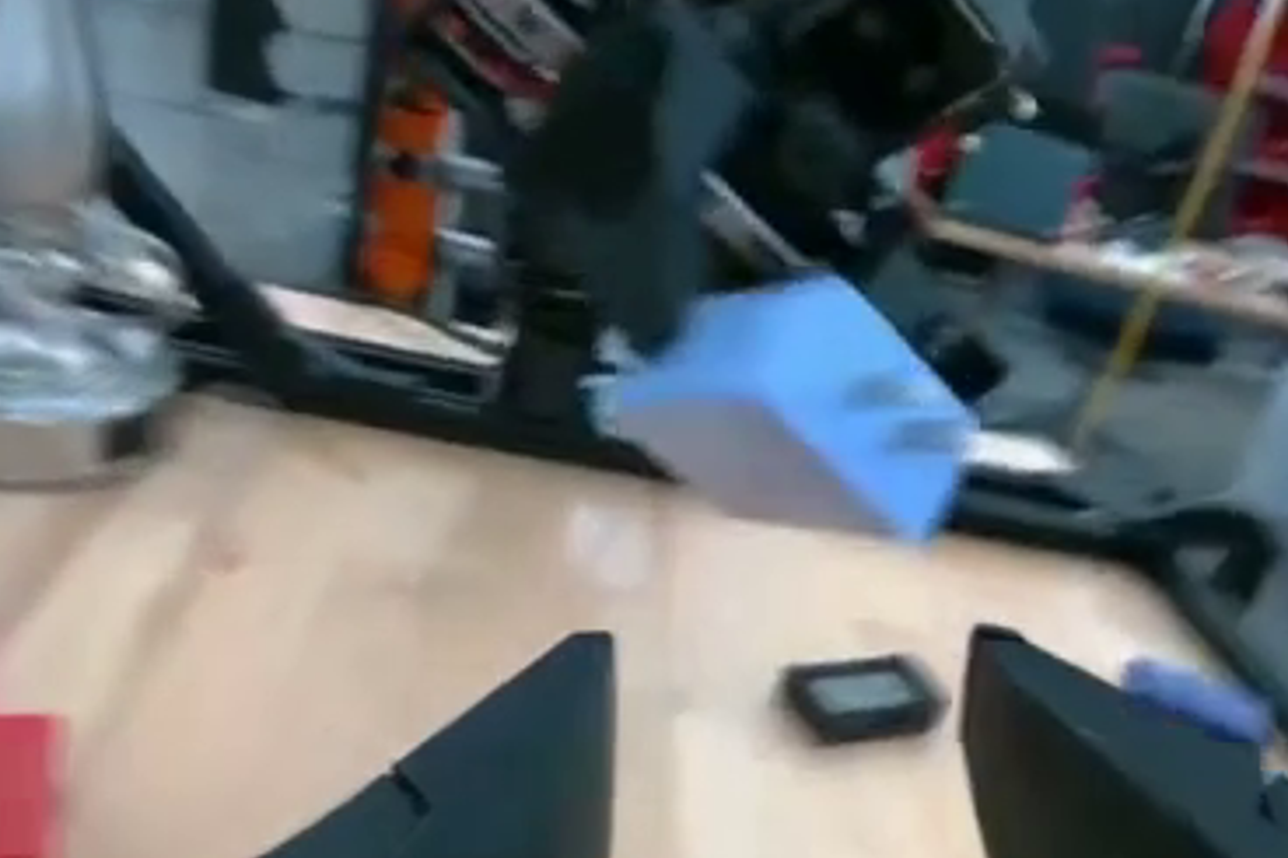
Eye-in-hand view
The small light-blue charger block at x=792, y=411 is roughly 6cm across.
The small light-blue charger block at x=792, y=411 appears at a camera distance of 20cm.
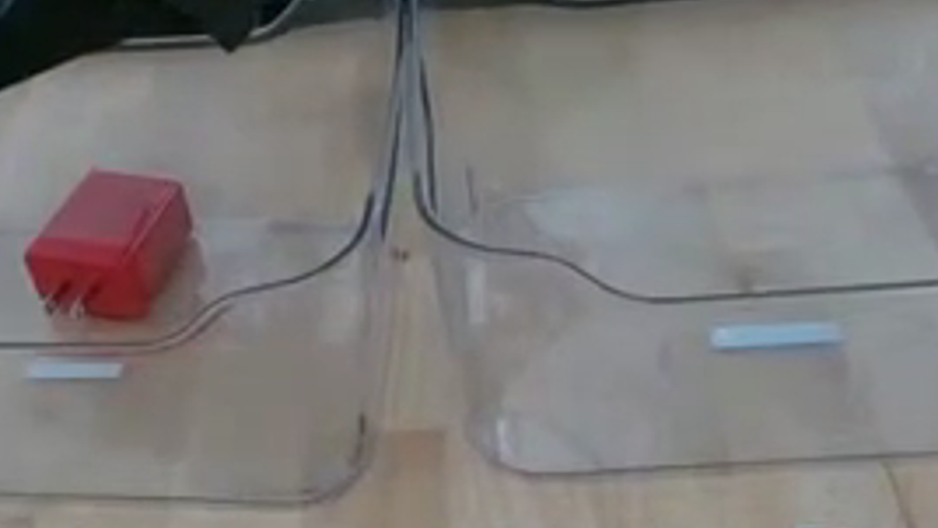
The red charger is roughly 6cm across.
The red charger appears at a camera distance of 44cm.
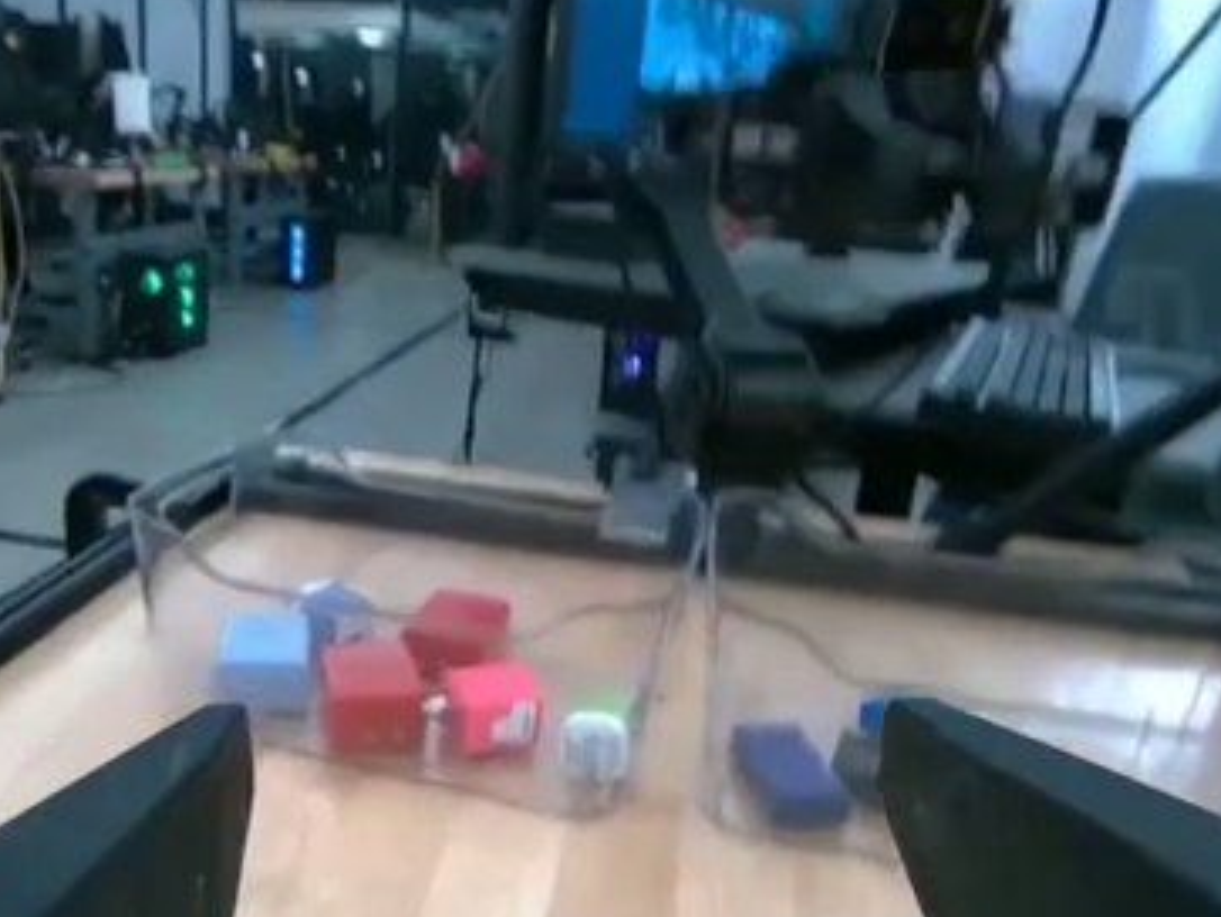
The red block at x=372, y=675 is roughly 4cm across.
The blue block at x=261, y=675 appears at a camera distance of 49cm.
